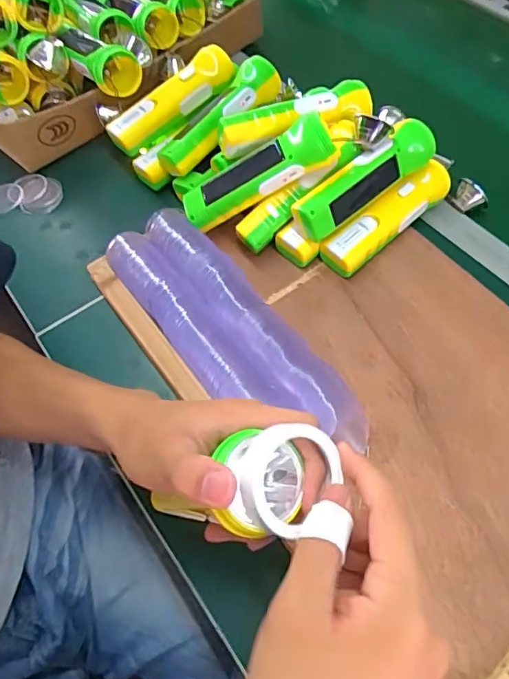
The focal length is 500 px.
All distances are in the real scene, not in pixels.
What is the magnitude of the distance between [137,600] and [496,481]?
13.20 inches

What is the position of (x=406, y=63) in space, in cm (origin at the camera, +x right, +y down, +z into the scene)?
(27.3, -49.4, 84.0)

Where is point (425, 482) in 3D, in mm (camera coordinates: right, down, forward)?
(139, 114, 410)

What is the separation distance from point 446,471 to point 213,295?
0.250 metres

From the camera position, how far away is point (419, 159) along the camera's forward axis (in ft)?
1.611

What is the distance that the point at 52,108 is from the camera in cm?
56.2

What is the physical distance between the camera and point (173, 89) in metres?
0.548

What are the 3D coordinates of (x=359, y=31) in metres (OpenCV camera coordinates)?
(0.190, -0.559, 0.851)

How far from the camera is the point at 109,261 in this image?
0.499 m

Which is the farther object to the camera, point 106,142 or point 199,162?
point 106,142

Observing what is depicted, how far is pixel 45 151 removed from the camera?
57.8 cm

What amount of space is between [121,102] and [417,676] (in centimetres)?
57.0

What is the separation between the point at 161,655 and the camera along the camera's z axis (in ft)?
1.599

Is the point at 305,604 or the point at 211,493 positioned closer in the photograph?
the point at 305,604

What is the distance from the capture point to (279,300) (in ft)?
1.635

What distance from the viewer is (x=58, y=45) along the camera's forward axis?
54.6 centimetres

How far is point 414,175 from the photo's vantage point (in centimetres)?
50.1

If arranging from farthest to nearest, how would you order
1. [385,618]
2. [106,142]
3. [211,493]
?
[106,142] > [211,493] > [385,618]

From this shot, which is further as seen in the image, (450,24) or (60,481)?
(450,24)

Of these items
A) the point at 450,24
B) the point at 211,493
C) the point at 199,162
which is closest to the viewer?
the point at 211,493

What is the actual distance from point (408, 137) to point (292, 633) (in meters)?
0.436

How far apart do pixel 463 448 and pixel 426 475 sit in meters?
0.042

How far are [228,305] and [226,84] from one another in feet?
0.937
